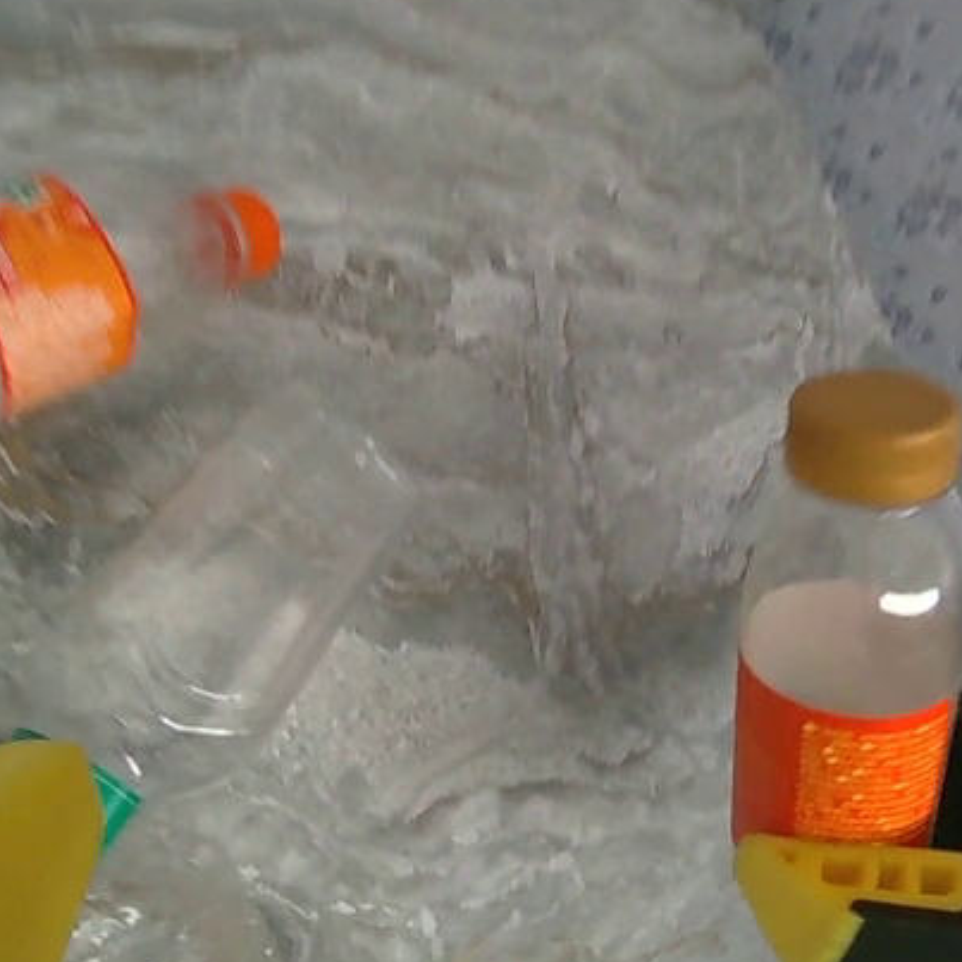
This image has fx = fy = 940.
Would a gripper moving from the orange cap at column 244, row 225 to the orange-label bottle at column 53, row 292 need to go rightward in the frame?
no

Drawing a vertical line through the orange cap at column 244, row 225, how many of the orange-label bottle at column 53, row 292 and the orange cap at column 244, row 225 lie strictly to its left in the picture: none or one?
one

